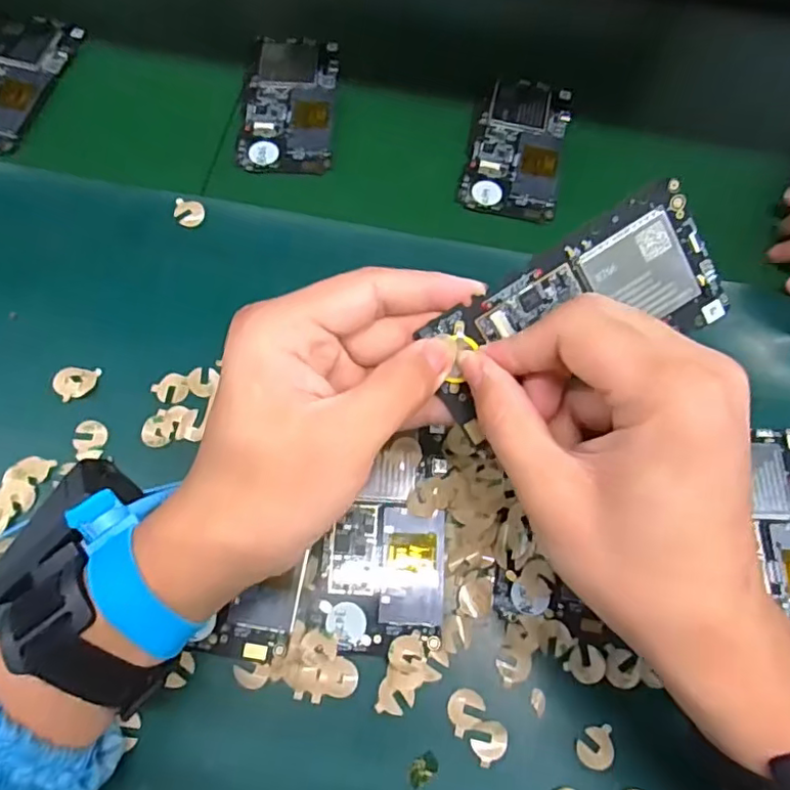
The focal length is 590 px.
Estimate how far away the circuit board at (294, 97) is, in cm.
42.5
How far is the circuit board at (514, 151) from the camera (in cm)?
41.7
